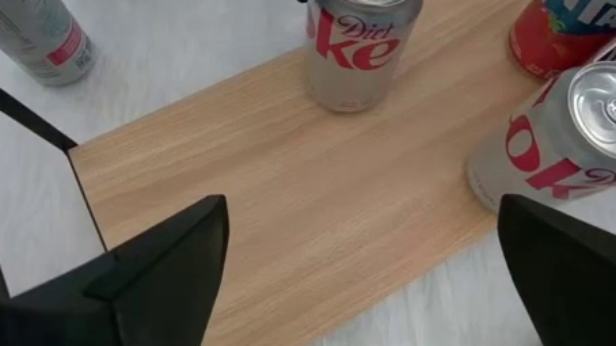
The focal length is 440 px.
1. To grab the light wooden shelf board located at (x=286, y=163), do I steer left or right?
The answer is left.
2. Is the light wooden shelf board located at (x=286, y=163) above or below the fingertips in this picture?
In the picture, the light wooden shelf board located at (x=286, y=163) is above the fingertips.
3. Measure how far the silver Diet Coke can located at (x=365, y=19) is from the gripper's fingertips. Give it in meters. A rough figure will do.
Roughly 0.15 m.
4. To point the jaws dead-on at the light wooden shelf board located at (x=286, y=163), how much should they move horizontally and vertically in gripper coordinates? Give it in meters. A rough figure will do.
Move 0.04 m left and 0.06 m down.
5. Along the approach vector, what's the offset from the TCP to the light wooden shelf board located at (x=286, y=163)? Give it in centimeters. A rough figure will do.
20 cm ahead.
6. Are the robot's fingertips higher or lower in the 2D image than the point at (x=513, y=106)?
The robot's fingertips are lower in the 2D image.
